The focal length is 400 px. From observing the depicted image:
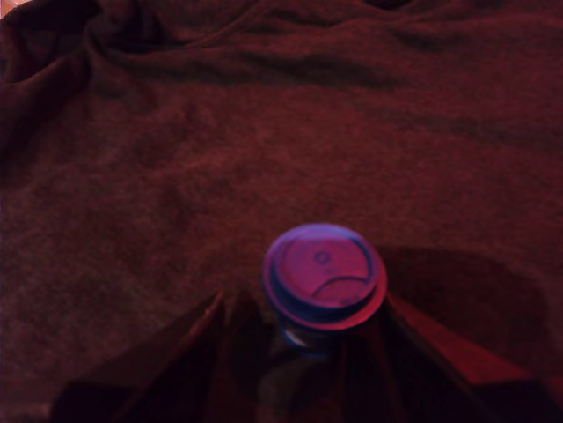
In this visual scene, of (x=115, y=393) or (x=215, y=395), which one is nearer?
(x=115, y=393)

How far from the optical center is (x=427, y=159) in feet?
0.68

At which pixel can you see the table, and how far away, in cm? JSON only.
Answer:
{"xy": [176, 176], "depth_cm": 19.4}

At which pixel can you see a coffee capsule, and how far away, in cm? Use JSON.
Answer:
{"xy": [324, 275], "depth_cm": 11.1}

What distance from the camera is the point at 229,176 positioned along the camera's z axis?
0.644 feet

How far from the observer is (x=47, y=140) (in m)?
0.21

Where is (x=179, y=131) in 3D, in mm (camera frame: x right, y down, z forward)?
(-58, -46, 219)

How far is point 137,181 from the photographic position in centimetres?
19.1

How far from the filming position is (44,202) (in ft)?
0.59

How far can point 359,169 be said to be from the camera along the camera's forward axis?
20.2 cm

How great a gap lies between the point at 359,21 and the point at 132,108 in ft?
0.51

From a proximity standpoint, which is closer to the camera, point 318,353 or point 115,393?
point 115,393

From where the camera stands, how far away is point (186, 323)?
0.10 m

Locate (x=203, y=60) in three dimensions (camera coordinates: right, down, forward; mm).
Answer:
(-51, -97, 251)

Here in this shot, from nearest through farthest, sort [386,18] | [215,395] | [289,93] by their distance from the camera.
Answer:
[215,395]
[289,93]
[386,18]

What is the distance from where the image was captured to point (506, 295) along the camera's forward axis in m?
0.15

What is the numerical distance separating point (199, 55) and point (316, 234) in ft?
0.59

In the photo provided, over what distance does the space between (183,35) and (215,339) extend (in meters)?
0.21

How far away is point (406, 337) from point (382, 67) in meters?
0.20
